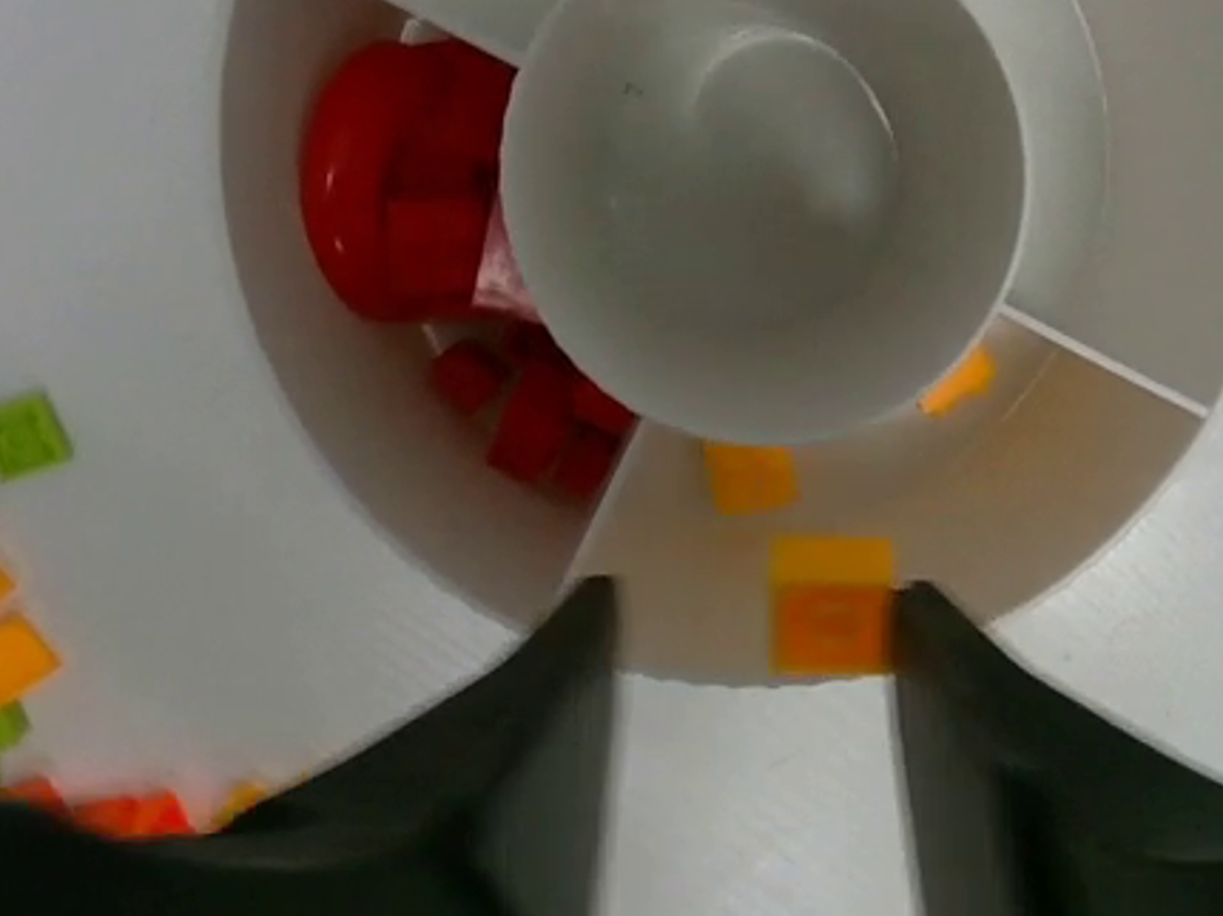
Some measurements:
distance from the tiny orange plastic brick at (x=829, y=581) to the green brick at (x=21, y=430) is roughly 20.2 cm
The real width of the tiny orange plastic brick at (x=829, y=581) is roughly 1.4 cm.
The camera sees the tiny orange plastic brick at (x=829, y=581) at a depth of 14.2 cm.
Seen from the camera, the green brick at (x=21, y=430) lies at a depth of 24.4 cm.
